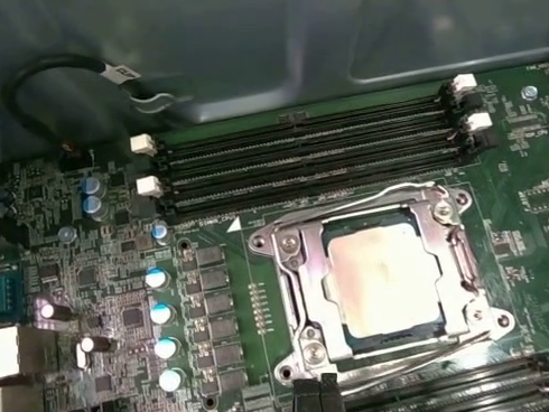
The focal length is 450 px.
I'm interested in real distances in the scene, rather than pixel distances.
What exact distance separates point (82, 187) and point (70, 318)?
0.056m

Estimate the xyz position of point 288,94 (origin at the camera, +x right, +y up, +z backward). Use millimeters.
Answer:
(7, 52, -211)

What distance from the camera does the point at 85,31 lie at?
155 millimetres

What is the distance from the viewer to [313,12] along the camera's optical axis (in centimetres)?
16.5

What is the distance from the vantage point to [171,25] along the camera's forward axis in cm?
16.0

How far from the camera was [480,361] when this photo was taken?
0.176 metres

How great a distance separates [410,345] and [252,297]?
6.7cm

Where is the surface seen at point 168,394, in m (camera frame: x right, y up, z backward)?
(-0.042, -0.076, -0.176)

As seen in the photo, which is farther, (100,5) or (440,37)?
(440,37)

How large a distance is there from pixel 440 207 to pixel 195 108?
12.0 centimetres

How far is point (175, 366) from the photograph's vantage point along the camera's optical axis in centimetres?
17.8

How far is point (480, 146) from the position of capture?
0.191 m

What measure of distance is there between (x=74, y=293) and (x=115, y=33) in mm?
106

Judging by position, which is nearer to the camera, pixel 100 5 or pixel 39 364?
pixel 100 5

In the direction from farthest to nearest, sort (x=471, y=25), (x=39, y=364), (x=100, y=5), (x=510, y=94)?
(x=510, y=94) > (x=471, y=25) > (x=39, y=364) > (x=100, y=5)

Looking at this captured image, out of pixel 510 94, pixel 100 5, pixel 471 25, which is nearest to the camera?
pixel 100 5

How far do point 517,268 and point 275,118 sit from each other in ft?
0.423

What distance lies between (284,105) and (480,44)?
9.4 cm

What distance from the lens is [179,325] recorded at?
0.184m

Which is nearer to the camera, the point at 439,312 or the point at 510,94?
the point at 439,312

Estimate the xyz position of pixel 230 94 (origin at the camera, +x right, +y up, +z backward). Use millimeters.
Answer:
(-20, 51, -206)

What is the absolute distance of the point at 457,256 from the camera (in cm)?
18.6

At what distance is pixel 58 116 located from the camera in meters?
0.187
